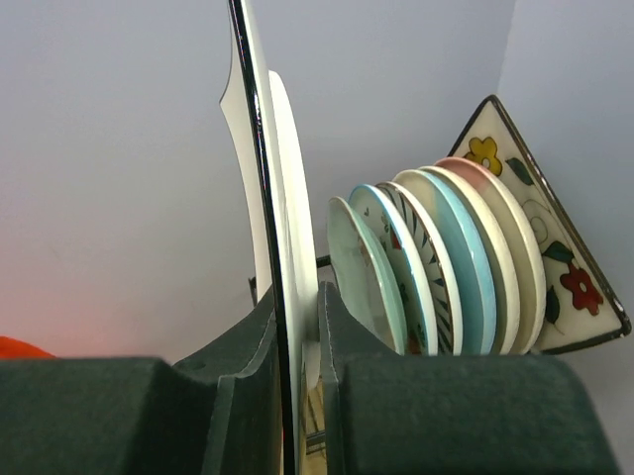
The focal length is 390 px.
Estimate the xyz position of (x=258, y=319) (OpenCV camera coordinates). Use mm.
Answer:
(-17, 21, 104)

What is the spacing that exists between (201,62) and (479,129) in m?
0.260

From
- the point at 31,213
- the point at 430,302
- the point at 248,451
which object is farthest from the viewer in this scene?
the point at 31,213

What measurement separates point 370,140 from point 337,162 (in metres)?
0.046

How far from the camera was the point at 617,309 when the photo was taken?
9.88 inches

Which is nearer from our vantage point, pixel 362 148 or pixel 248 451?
pixel 248 451

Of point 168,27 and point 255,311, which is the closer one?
point 255,311

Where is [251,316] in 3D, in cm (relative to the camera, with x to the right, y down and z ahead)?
(-1.9, 2.1, 10.6)

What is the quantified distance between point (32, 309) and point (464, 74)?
0.588m

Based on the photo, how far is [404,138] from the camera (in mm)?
452

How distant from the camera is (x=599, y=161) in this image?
333mm

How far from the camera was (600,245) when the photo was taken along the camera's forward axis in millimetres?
355

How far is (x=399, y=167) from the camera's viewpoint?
47.8 cm

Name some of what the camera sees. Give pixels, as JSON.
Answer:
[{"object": "white plate", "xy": [288, 178]}]

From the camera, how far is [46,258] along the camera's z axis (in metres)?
0.445

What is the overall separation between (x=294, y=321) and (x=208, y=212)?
0.373 meters

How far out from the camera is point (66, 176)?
1.277 ft

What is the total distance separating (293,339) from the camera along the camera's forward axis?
0.107m
